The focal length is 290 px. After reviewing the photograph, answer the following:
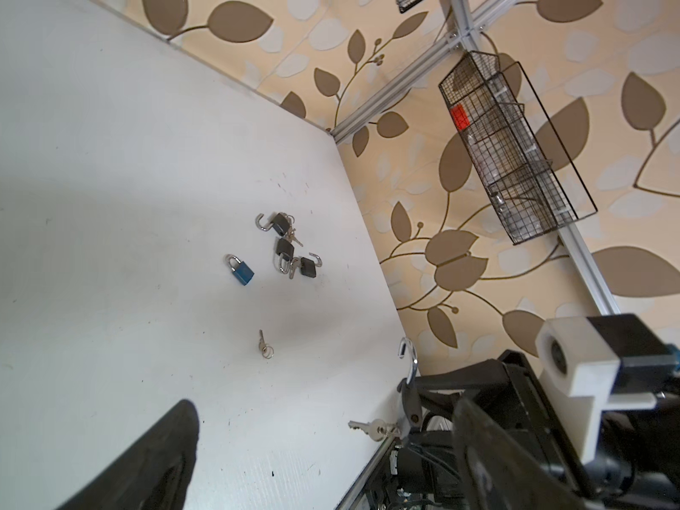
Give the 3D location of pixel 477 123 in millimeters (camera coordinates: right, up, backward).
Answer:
(307, 277, -653)

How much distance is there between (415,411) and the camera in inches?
7.98

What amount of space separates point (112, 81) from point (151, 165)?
0.11 meters

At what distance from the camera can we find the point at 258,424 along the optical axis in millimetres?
341

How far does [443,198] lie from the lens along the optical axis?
772mm

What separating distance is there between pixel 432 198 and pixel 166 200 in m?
0.65

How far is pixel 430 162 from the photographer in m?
0.79

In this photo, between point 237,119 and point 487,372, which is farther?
point 237,119

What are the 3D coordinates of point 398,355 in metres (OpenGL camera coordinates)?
(0.137, -0.221, -0.679)

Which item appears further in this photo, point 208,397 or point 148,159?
point 148,159

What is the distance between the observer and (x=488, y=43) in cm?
70.6

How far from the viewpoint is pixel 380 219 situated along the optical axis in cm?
86.8

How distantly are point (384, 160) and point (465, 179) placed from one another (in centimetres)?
23.6

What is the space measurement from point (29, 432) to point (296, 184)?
1.642 feet

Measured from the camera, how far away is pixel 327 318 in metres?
0.52

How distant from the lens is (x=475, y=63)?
2.250 ft

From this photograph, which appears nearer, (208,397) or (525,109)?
(208,397)
